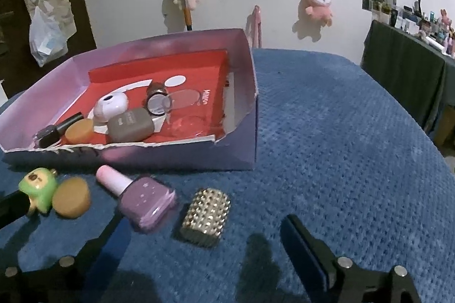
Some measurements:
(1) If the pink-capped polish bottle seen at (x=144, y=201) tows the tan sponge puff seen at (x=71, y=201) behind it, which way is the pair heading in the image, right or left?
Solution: right
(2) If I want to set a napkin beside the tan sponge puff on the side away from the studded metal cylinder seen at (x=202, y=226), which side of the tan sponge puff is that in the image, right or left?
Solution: left
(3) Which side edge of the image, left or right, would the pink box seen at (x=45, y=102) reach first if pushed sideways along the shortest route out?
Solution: left
